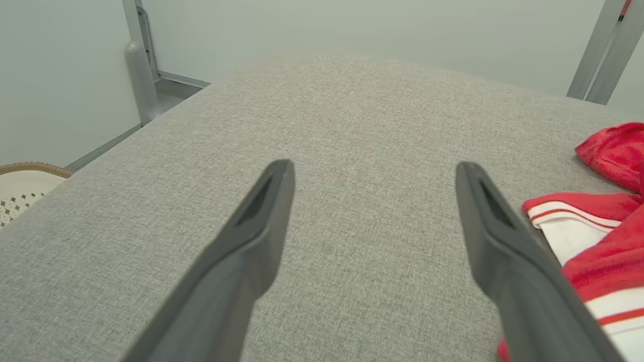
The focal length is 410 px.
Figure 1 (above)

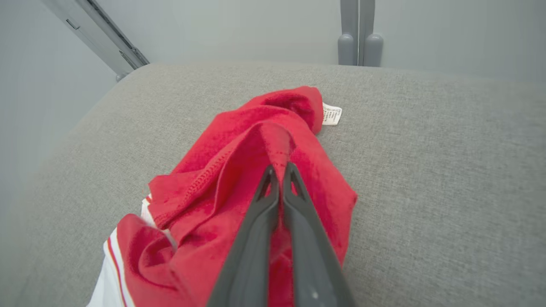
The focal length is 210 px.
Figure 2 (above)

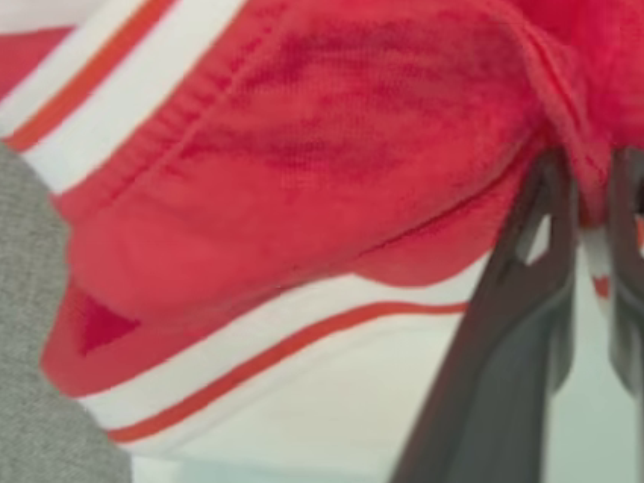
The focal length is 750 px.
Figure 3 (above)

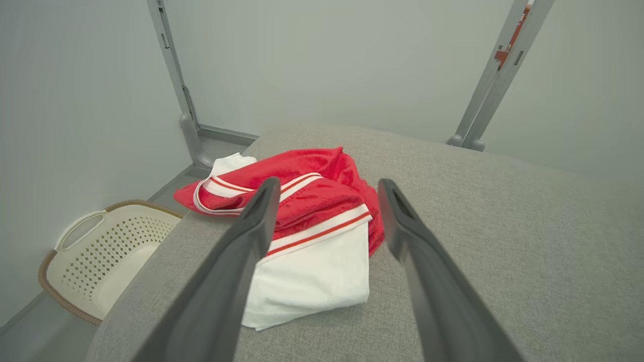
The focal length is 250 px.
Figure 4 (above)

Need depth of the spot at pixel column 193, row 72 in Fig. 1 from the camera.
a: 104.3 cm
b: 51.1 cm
a
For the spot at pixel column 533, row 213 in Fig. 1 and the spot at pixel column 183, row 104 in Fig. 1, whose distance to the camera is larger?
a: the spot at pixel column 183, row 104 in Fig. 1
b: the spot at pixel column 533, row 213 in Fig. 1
a
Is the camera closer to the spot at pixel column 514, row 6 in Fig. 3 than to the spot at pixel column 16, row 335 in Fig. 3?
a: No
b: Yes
b
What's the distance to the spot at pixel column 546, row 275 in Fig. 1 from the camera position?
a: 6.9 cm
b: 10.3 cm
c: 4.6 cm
a
